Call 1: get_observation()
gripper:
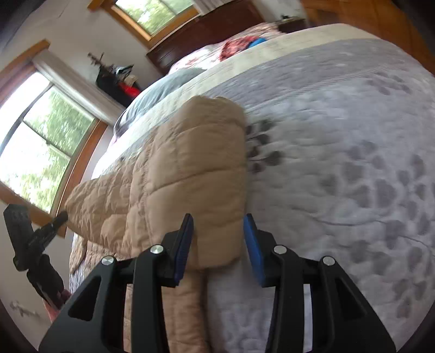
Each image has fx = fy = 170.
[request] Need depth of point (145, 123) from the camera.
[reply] about 55.0 centimeters
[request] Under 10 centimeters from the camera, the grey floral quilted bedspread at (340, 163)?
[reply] no
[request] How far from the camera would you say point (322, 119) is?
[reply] about 17.1 centimeters
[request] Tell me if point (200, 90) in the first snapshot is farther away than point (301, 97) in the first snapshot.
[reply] yes
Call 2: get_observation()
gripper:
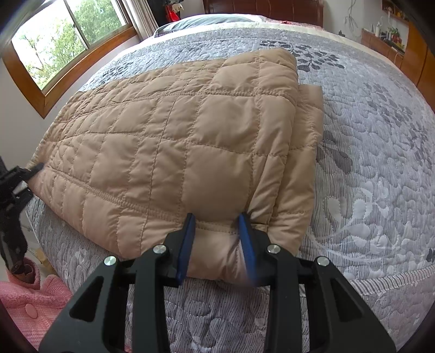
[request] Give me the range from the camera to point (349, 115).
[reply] about 16.2 centimeters
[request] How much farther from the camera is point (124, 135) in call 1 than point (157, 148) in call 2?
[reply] 54.8 centimeters
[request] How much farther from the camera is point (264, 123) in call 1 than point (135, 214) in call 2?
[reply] 9.5 centimeters
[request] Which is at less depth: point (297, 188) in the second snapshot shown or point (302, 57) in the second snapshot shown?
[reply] point (297, 188) in the second snapshot shown
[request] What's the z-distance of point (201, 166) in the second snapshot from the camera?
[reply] about 12.2 centimeters
